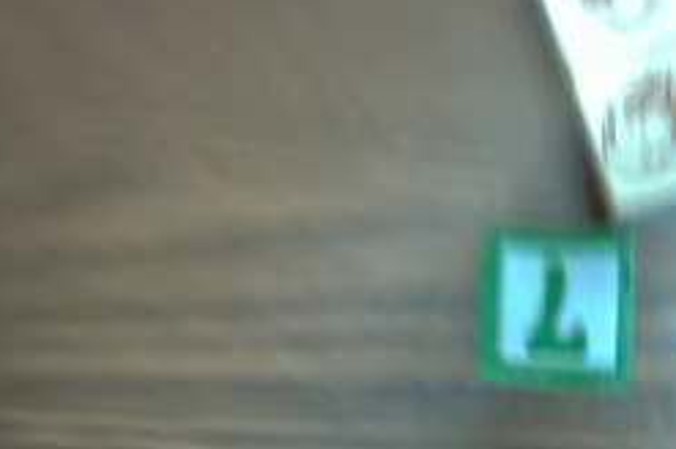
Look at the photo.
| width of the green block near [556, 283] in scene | 1.1 inches |
